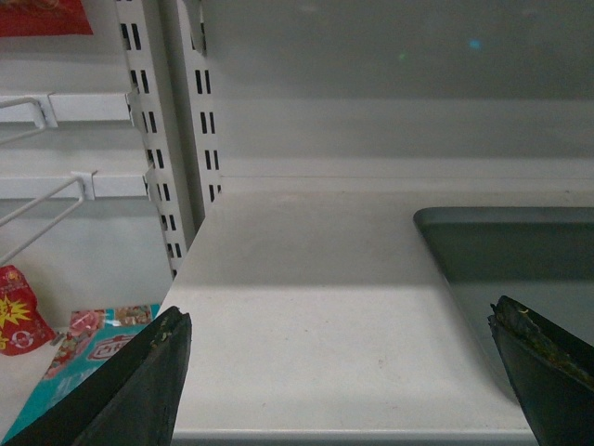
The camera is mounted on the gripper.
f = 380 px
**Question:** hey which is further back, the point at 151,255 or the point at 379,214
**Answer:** The point at 151,255

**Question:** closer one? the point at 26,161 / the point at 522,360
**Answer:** The point at 522,360

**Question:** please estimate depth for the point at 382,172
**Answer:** ~50.8 cm

